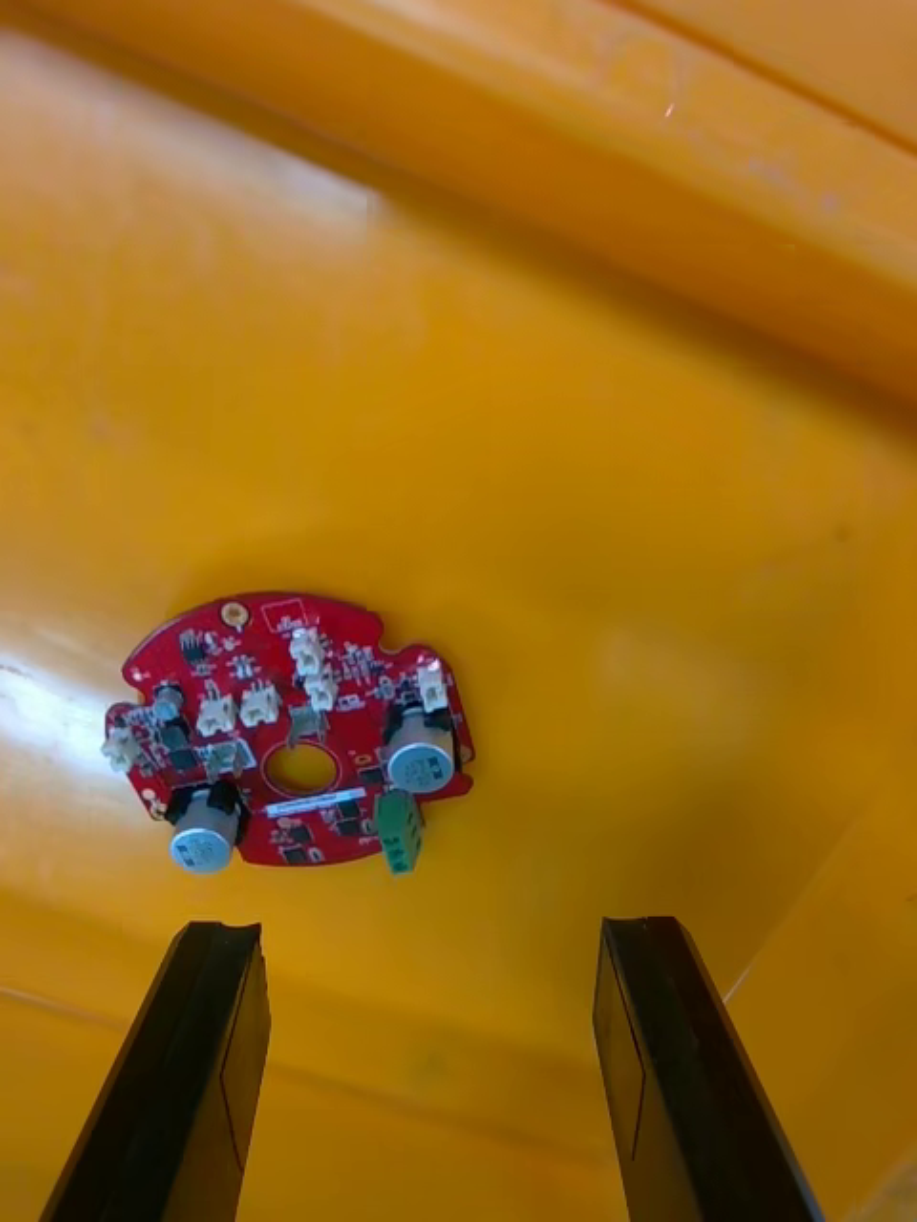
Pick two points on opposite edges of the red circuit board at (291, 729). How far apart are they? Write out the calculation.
Real size ≈ 9.2 cm
Opposite edges: (107, 729), (469, 729)
Size in the image = 469 - 107 = 362 px
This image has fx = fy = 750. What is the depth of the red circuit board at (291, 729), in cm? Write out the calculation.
Depth = focal length * real size / size in the image = 750 * 9.2 / 362 = 19.1 cm
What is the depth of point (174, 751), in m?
0.192
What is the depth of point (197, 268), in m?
0.163
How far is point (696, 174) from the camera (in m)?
0.101
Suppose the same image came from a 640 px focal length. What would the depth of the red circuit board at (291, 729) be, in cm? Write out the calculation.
Depth = focal length * real size / size in the image = 640 * 9.2 / 362 = 16.3 cm
